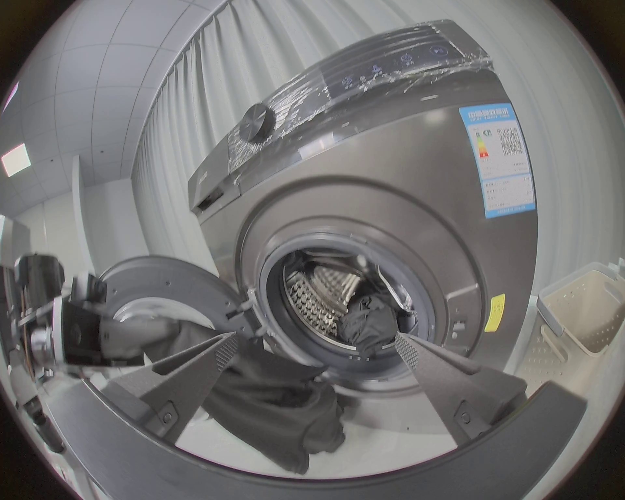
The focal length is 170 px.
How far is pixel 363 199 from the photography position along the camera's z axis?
0.182 metres

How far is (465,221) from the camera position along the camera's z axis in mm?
133

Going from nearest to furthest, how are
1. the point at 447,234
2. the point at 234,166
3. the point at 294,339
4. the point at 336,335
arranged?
the point at 447,234
the point at 234,166
the point at 294,339
the point at 336,335

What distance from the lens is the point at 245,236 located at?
0.998 ft

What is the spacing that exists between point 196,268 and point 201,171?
20.8 centimetres

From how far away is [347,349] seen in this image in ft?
1.205

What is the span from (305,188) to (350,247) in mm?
96

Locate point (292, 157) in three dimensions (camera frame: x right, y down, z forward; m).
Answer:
(-0.026, -0.116, 0.197)

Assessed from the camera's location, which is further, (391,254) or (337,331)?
(337,331)

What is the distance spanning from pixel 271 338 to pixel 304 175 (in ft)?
1.266

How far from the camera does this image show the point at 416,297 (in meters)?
0.187

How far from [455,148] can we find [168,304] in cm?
49.5

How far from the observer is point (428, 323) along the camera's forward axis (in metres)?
0.187

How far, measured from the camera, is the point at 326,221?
0.218m

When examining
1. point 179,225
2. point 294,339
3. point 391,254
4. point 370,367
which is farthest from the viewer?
point 179,225

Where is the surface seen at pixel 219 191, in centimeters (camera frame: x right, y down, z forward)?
(-17.6, -10.9, 28.5)

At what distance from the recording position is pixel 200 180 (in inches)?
12.22

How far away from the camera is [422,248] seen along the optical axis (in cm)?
16.9

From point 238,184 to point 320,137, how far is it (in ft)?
0.522

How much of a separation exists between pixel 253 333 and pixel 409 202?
1.262 ft

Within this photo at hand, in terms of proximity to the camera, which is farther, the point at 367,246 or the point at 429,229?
the point at 367,246

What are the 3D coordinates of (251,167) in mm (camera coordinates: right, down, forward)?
(-93, -122, 230)

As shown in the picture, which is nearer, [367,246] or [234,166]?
[367,246]
